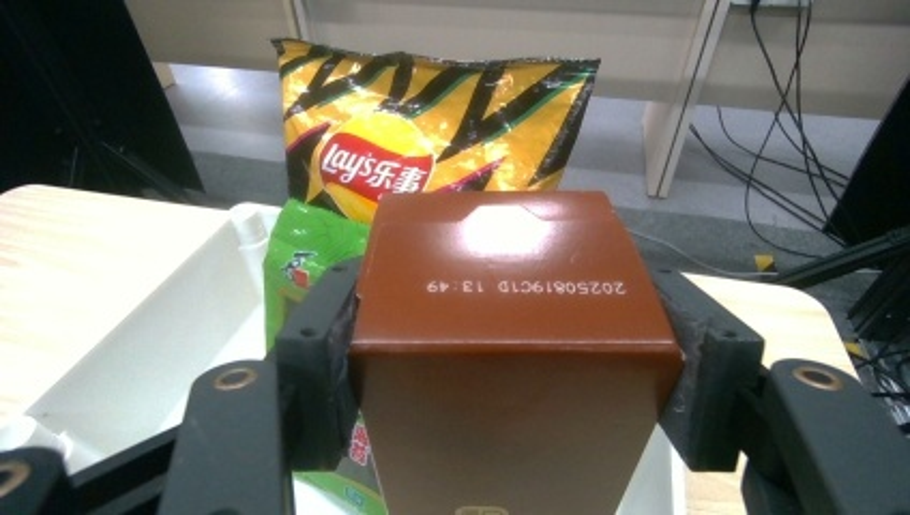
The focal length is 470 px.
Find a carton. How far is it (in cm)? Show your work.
Position in the image: (511, 363)
Edges: (353, 352), (679, 352)
Span in the image = 679 - 353 = 326 px
Actual span ≈ 5.2 cm
Depth = focal length * actual span / span in the image = 470 * 5.2 / 326 = 7.5 cm
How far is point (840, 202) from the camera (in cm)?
111.0
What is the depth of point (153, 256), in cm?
42.0
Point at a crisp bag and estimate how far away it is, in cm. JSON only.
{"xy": [430, 119], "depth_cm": 20.5}
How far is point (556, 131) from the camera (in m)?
0.176
